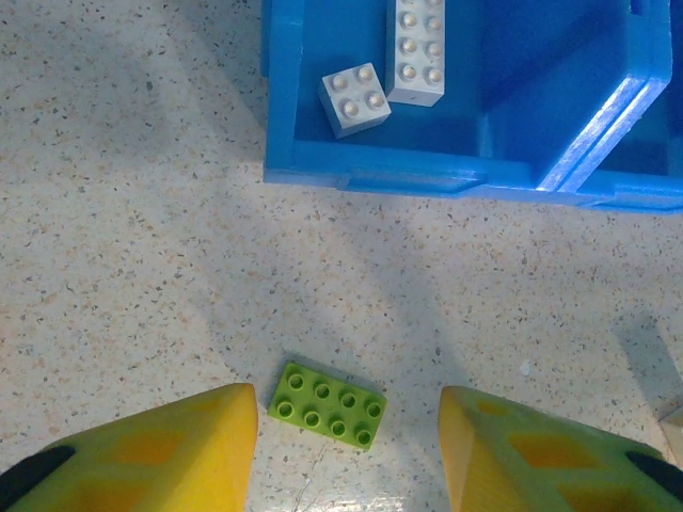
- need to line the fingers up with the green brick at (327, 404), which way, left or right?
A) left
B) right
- A
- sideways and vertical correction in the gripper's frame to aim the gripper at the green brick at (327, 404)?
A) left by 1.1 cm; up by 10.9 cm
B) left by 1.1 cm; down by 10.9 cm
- B
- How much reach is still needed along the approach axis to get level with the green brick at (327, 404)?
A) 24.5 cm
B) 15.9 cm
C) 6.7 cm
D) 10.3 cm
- D
